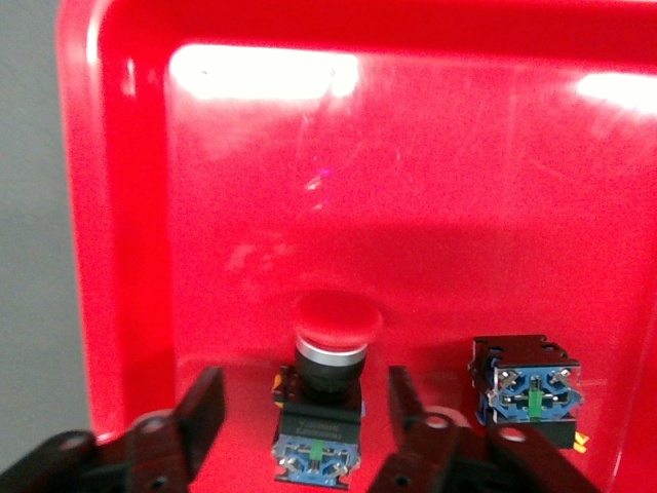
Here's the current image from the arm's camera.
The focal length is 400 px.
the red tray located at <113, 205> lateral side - Left
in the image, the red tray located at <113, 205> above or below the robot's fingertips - Above
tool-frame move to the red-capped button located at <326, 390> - Right by 0.8 cm, up by 0.6 cm and back by 0.3 cm
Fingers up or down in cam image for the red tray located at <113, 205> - Up
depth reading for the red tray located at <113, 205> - 14.8 cm
